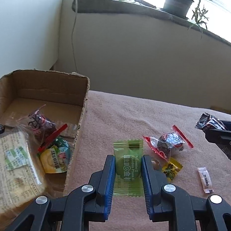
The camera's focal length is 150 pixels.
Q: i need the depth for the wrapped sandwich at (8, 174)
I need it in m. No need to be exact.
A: The wrapped sandwich at (8, 174) sits 0.13 metres from the camera.
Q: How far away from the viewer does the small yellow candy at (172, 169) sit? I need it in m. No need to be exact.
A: The depth of the small yellow candy at (172, 169) is 0.20 metres.
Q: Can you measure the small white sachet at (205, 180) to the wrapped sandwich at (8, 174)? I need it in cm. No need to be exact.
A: From the small white sachet at (205, 180) to the wrapped sandwich at (8, 174) it is 28 centimetres.
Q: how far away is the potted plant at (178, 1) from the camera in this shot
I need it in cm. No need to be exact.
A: The potted plant at (178, 1) has a depth from the camera of 49 centimetres.
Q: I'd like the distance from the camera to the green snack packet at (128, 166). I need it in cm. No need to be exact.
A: Measured from the camera, the green snack packet at (128, 166) is 11 centimetres away.
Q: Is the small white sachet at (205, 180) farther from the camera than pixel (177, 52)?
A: nope
